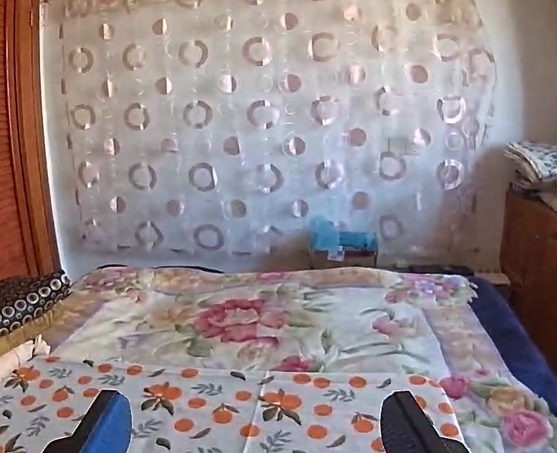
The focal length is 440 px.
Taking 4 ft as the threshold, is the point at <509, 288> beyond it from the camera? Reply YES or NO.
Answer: YES
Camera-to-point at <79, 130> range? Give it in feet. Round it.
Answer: 7
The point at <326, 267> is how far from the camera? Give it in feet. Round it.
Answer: 7
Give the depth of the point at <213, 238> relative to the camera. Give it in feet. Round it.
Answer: 7
